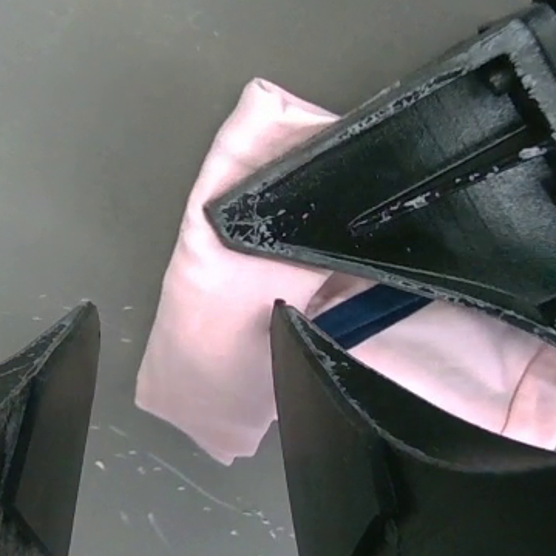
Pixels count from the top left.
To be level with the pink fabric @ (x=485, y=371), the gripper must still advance 10 millimeters.
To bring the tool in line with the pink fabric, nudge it right.
